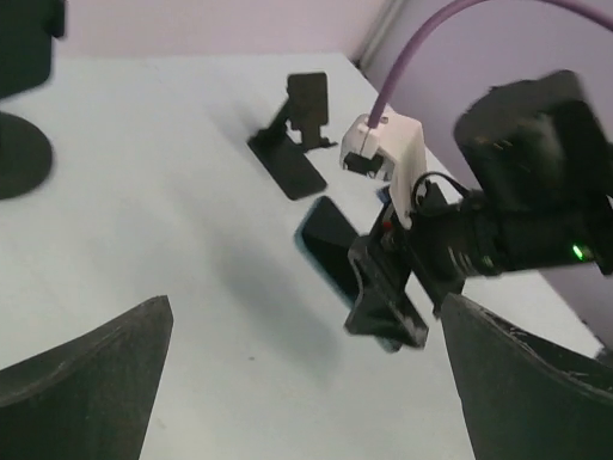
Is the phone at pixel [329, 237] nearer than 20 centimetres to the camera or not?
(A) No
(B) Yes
A
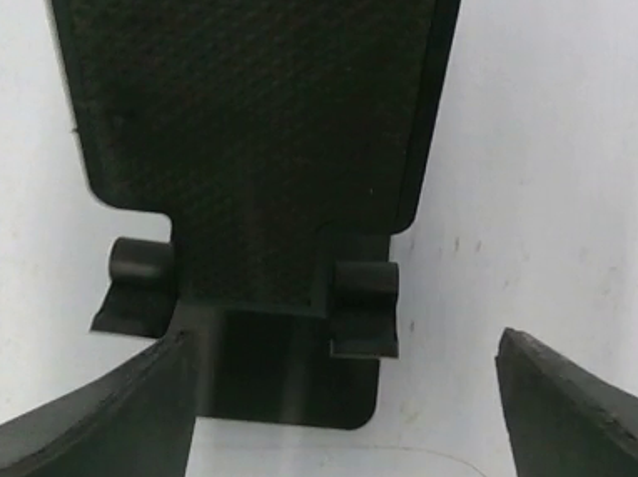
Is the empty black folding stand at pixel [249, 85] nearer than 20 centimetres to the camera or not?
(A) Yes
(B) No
A
